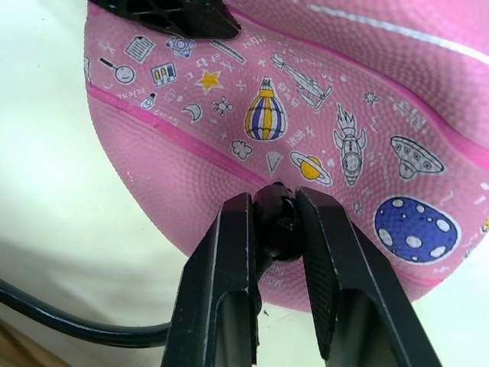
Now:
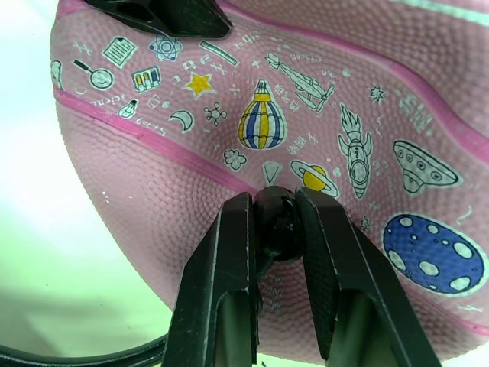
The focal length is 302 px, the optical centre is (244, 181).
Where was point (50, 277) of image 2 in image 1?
[76, 242]
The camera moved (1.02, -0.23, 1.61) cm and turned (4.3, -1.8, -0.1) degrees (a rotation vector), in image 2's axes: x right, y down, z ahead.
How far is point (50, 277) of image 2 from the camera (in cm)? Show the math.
Match in image 1: (76, 242)
Lens distortion: small
With the camera's turn undone = (76, 242) rotated by (-4.3, 1.8, 0.1) degrees = (85, 264)
Disparity in x = 85 - 50 = 35 px
Pixels from centre = 85 - 244 = -159 px
Depth = (focal length × move right - pixels from centre × move ahead) / disparity = (302 × 1.02 - (-159) × 1.61) / 35 = (308.04 - (-255.99)) / 35 = 564.03 / 35 = 16.1 cm
